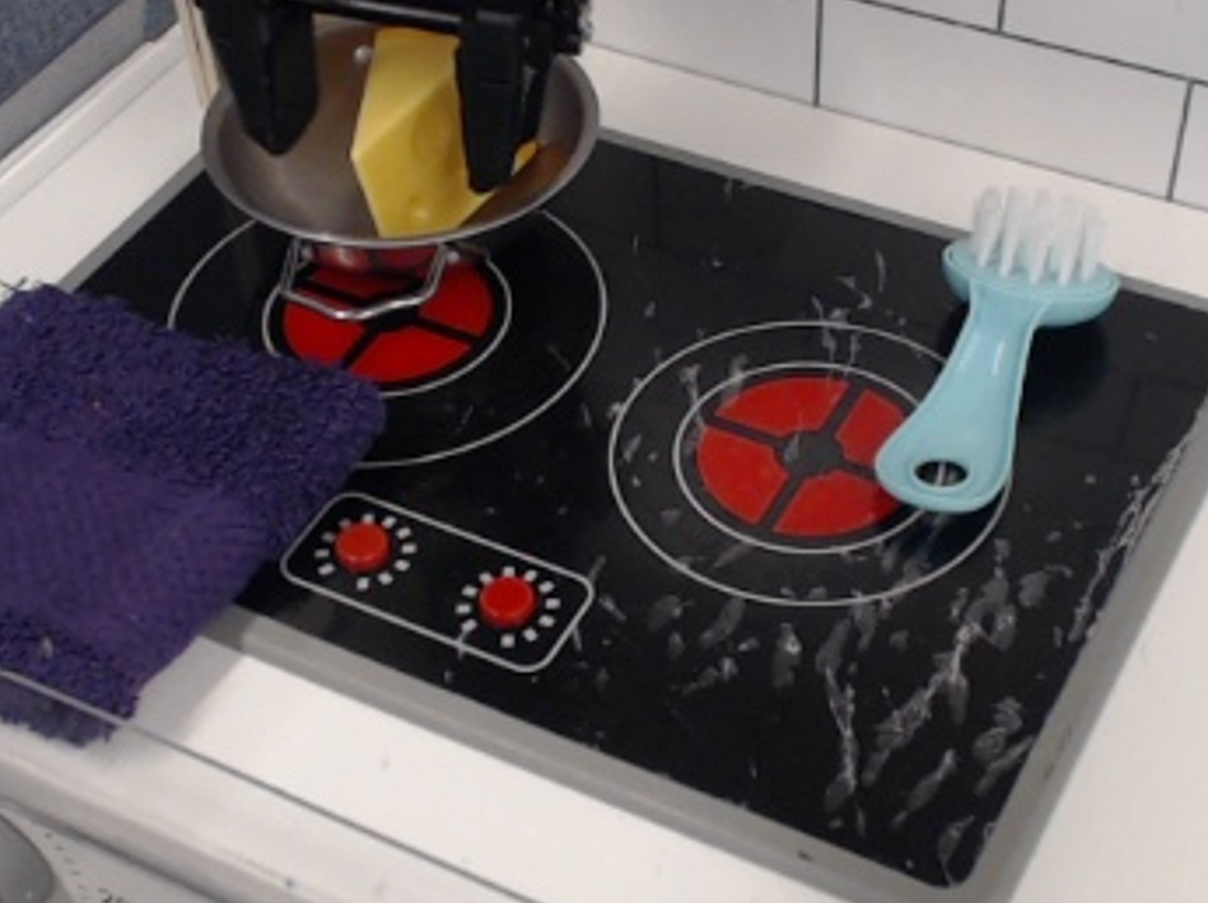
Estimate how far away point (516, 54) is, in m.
0.485
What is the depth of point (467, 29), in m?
0.484
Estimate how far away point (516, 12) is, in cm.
47.9
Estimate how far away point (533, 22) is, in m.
0.488
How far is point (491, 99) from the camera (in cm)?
49.5
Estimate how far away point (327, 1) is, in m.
0.501
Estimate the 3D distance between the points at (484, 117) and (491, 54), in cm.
1.8
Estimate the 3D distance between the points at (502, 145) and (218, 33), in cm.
7.2
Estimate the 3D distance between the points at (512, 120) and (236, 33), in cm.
6.9
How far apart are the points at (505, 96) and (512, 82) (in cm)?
0.5
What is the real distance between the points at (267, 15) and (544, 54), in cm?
6.7
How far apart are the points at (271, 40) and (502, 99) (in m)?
0.061
